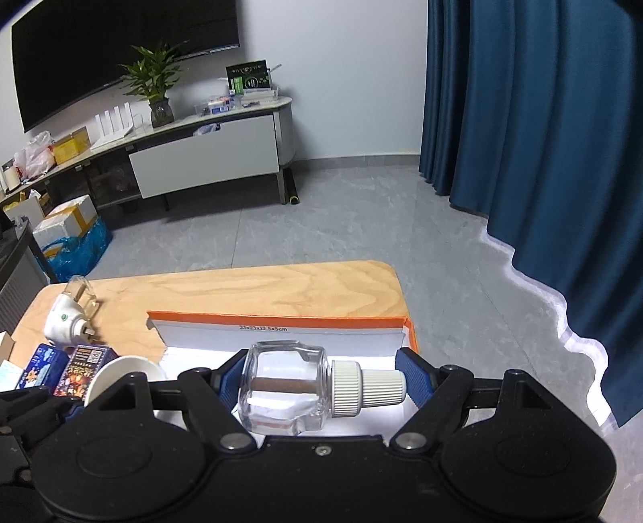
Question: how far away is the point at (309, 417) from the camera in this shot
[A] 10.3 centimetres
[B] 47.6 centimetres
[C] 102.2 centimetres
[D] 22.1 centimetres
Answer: A

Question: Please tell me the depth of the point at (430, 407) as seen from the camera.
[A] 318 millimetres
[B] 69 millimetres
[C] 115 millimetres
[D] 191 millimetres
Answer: B

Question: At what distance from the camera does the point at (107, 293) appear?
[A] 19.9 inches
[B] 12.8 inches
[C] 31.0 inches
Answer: B

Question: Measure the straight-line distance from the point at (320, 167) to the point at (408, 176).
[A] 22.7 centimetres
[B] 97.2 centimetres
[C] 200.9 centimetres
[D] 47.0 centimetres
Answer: D

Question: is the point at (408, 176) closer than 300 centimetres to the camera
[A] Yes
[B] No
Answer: A

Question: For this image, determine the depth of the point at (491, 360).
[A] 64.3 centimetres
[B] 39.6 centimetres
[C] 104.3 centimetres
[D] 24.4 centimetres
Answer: A

